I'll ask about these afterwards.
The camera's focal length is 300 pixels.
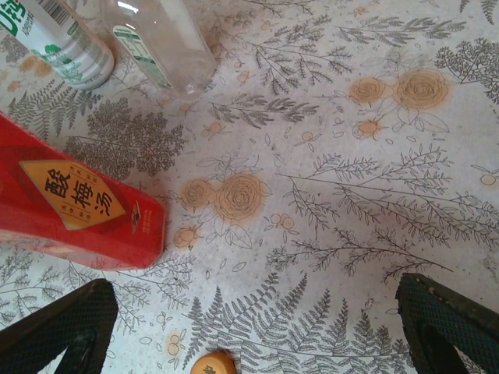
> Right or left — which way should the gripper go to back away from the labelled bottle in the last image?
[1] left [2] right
2
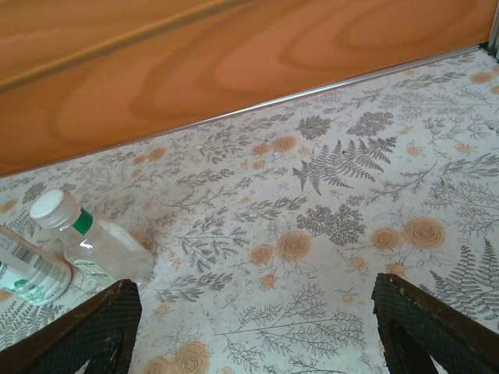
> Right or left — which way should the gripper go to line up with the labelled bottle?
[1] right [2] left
2
